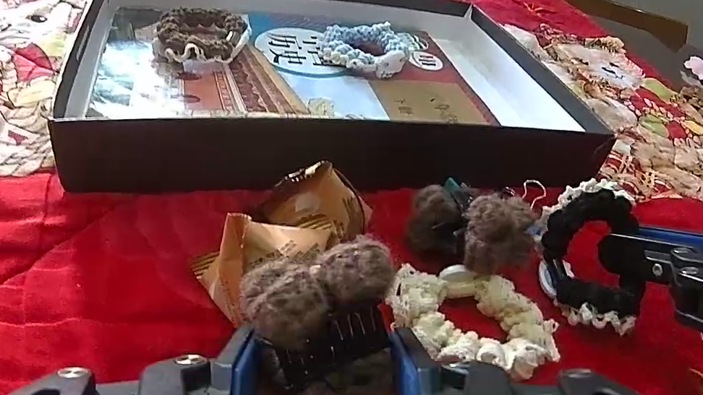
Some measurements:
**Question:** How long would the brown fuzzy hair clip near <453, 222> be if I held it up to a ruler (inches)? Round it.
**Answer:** Around 2 in long.

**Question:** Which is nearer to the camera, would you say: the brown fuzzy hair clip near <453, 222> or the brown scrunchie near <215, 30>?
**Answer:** That's the brown fuzzy hair clip.

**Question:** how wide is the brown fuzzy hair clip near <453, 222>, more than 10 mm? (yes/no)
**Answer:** Yes

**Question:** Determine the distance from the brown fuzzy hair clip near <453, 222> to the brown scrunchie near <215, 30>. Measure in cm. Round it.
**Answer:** Roughly 22 cm in a straight line.

